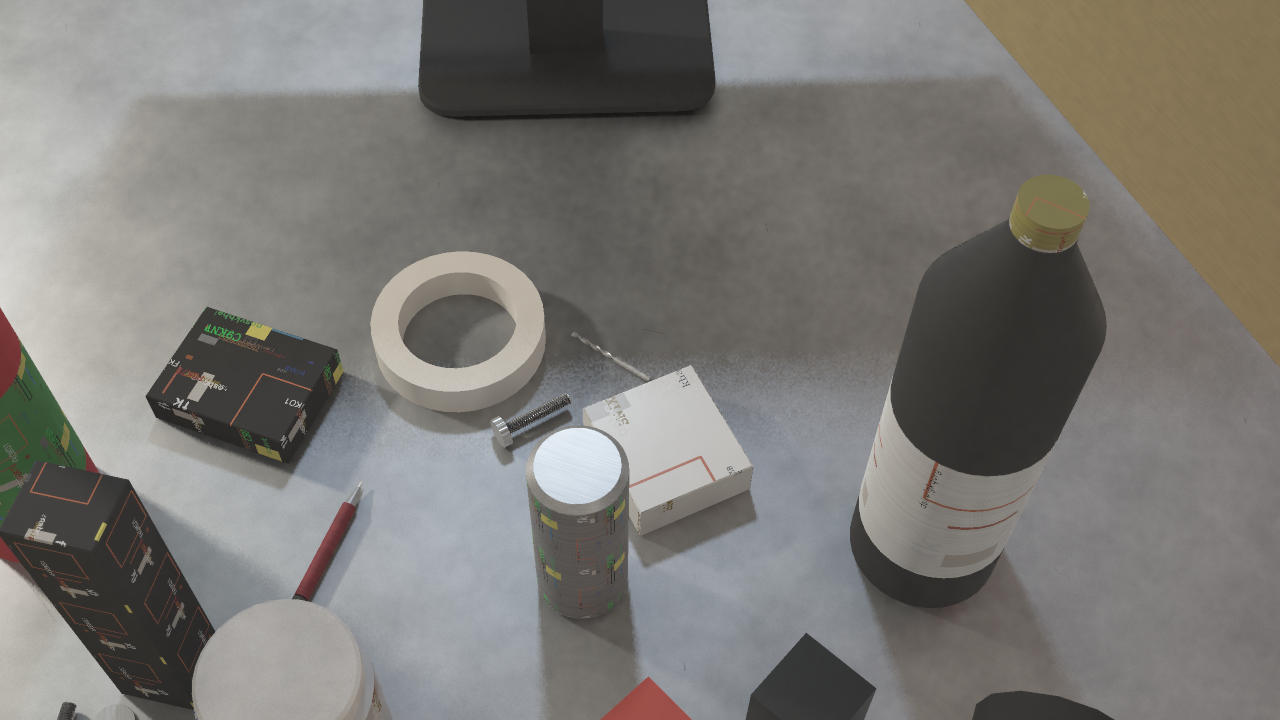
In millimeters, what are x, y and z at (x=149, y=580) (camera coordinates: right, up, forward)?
(-239, -107, 697)

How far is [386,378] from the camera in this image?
91.6 centimetres

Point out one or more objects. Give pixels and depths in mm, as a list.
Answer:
- can [579, 519]: 723 mm
- bolt [526, 419]: 890 mm

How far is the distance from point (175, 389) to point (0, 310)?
166 mm

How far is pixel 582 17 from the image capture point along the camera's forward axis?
1.045 m

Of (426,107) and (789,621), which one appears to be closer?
(789,621)

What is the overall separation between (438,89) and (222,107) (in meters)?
0.159

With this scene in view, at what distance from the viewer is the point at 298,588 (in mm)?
828

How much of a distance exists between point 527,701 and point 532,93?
1.512 feet

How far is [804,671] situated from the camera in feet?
2.498

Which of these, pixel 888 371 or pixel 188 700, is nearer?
pixel 188 700

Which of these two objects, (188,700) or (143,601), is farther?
(188,700)

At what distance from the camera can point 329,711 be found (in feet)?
2.159

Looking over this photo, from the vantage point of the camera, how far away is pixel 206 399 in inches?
34.55

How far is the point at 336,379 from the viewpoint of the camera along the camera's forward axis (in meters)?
0.914

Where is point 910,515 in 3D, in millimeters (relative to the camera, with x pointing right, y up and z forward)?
(144, -83, 760)

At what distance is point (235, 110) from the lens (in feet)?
3.445

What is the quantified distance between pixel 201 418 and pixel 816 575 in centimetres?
38.5
